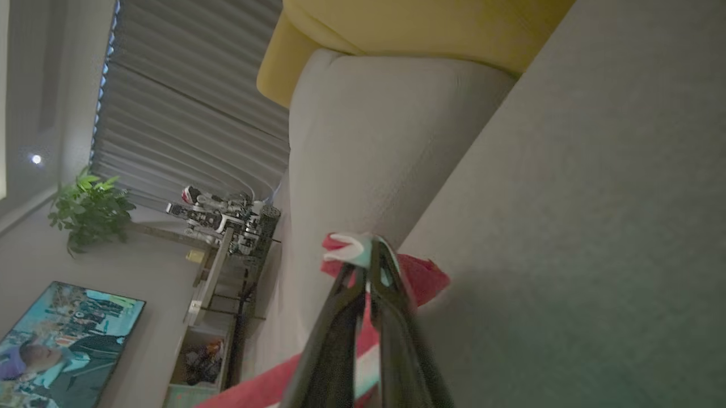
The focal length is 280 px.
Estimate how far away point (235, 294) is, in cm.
282.2
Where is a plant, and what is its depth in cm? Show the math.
Position in the image: (88, 206)
Edges: (73, 184), (111, 241)
Apparent span = sqrt((111 - 73)**2 + (241 - 184)**2) = 69 px
Actual span ~ 66.7 cm
Depth = focal length * actual span / apparent span = 280 * 66.7 / 69 = 270.7 cm
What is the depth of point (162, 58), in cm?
276.8
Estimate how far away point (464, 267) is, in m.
0.217
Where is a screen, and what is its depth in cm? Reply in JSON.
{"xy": [63, 340], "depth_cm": 189.6}
